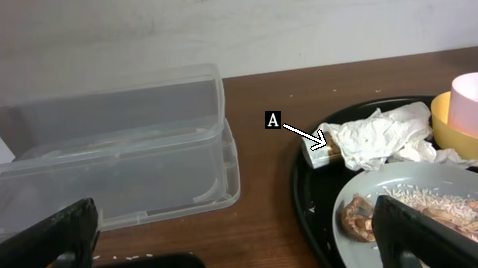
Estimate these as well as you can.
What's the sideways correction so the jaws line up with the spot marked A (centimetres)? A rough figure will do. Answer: Right by 10 centimeters
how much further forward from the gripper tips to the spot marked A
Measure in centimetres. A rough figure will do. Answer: Roughly 21 centimeters
